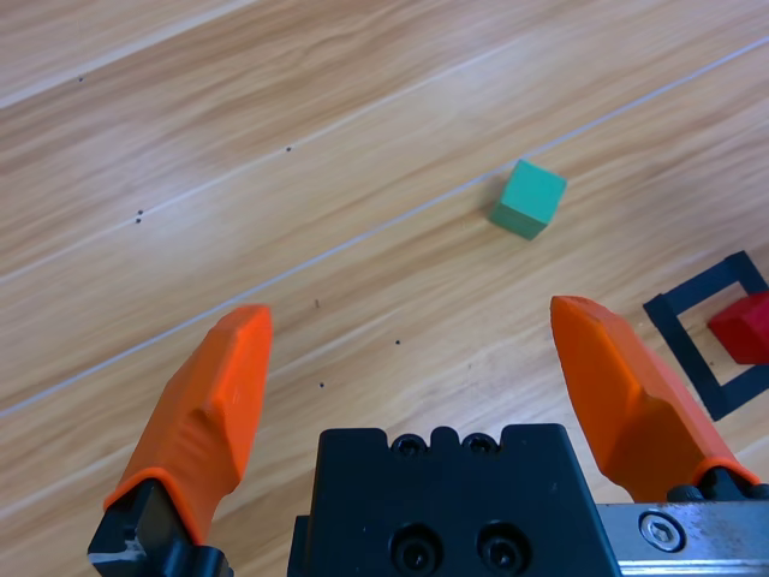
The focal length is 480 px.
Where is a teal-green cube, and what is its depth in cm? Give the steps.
Pixel: (526, 204)
Endpoints: (514, 231), (544, 170)
Size in pixels = sqrt((544 - 514)^2 + (231 - 170)^2) = 68 px
Real size: about 5.1 cm
Distance = focal length * real size / size in pixels = 480 * 5.1 / 68 = 36.0 cm
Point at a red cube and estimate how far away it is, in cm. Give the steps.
Pixel: (740, 325)
Endpoints: (738, 301), (738, 362)
Size in pixels = 362 - 301 = 61 px
Real size: about 4.8 cm
Distance = focal length * real size / size in pixels = 480 * 4.8 / 61 = 37.8 cm
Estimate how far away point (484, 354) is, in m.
0.369
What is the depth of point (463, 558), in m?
0.061
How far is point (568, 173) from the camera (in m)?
0.399
